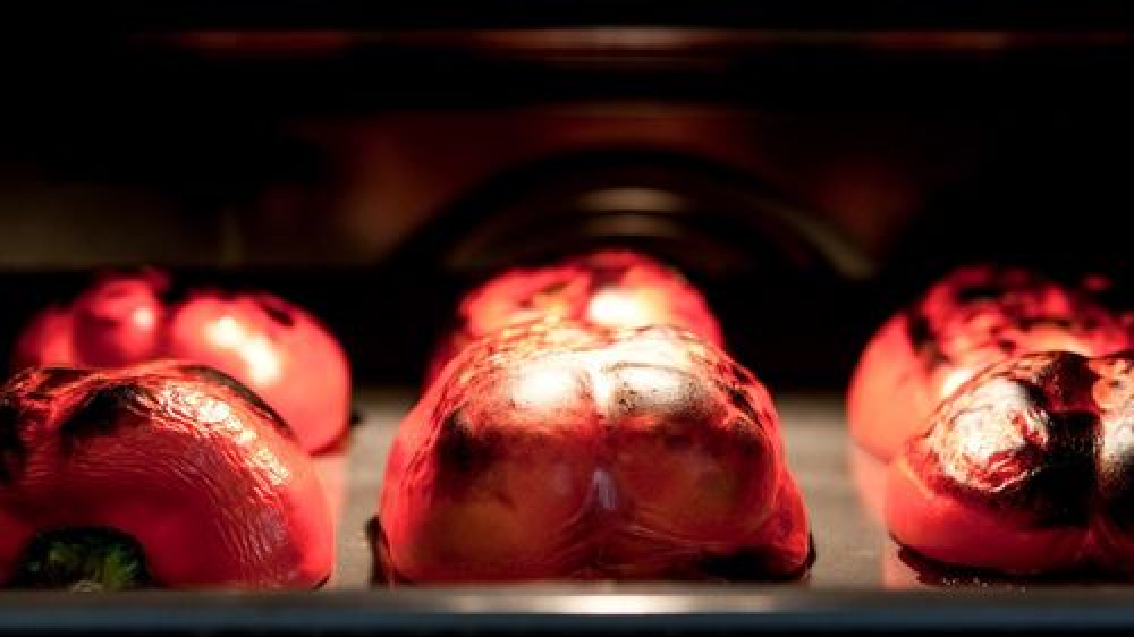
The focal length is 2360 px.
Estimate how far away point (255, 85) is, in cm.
67.0
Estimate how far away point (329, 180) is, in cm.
68.9
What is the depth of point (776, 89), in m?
0.674
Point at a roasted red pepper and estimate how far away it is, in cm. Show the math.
Position in the image: (590, 463)
Opposite edges: (386, 468), (785, 468)
Size in pixels = 785 - 386 = 399 px
Actual size ≈ 8.1 cm
Distance from the camera = focal length * actual size / size in pixels = 2360 * 8.1 / 399 = 47.9 cm
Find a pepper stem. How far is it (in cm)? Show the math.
Position in the image: (82, 561)
Opposite edges: (21, 563), (144, 561)
Size in pixels = sqrt((144 - 21)^2 + (563 - 561)^2) = 123 px
Actual size ≈ 2.4 cm
Distance from the camera = focal length * actual size / size in pixels = 2360 * 2.4 / 123 = 46.0 cm
